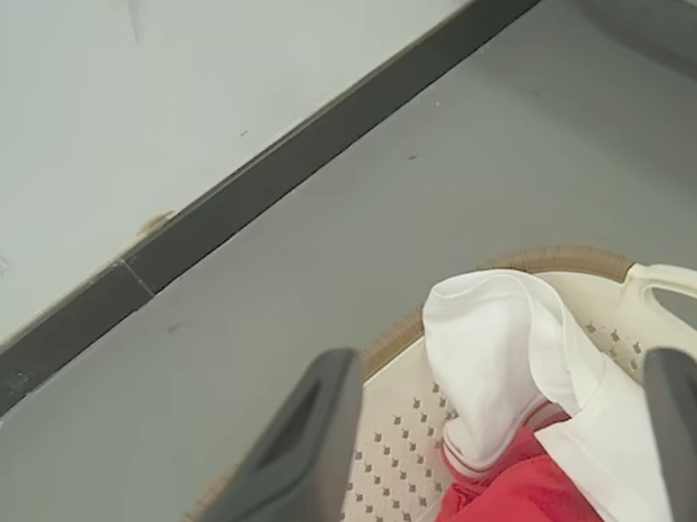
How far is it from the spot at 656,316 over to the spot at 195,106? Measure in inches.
approximately 13.6 inches
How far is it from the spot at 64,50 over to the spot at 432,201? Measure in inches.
approximately 10.6 inches
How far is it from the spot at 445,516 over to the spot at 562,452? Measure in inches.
approximately 3.1 inches
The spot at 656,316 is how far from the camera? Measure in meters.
approximately 0.311 meters
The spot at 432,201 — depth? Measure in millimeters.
approximately 577 millimeters
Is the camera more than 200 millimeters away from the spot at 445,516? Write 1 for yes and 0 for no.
1
